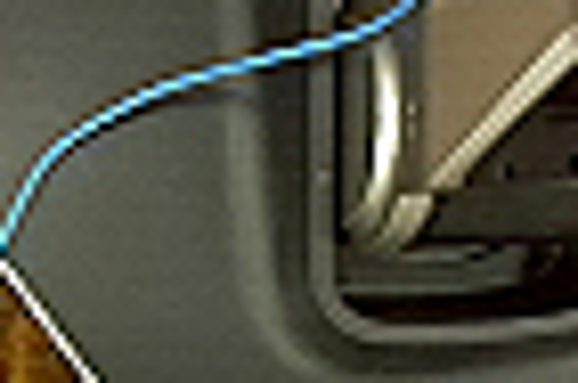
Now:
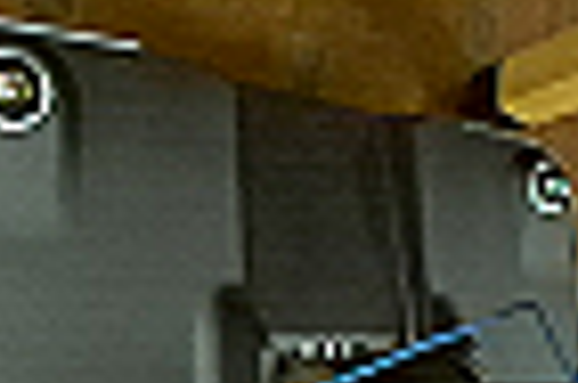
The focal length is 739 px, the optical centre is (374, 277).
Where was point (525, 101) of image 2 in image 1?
out of view
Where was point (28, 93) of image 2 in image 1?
out of view
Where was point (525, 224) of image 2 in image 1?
out of view
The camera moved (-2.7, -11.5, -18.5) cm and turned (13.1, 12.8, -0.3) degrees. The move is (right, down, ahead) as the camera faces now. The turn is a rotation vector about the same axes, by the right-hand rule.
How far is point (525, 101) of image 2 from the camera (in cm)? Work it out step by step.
Match in image 1: out of view, so can't triangulate
Depth ≈ 104.0 cm
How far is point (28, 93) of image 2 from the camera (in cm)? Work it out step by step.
Match in image 1: out of view, so can't triangulate
Depth ≈ 50.8 cm
